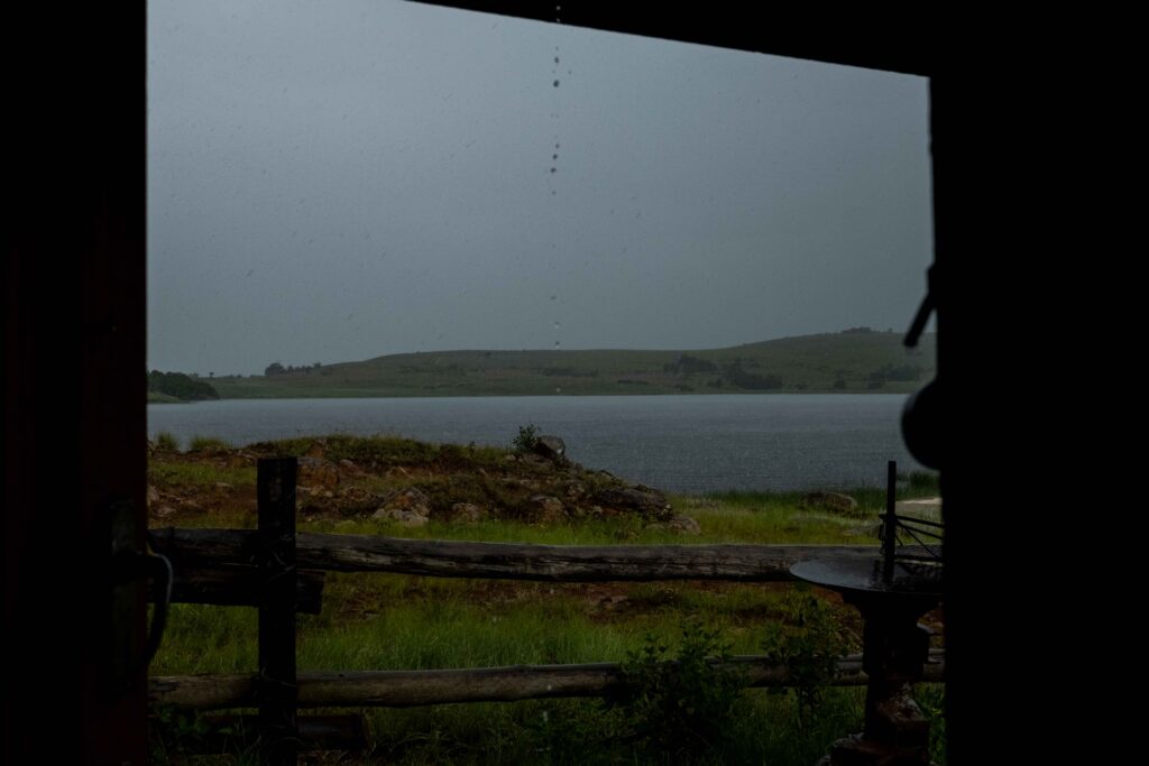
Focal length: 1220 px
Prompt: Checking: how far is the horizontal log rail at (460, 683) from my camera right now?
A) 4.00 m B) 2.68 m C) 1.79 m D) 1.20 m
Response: A

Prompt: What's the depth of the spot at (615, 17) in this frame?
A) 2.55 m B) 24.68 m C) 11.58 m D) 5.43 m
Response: A

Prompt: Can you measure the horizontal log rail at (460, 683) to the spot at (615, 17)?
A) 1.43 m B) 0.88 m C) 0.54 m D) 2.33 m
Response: D

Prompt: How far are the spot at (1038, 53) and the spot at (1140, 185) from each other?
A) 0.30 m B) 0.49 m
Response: A

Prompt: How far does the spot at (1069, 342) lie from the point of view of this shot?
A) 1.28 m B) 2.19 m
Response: B

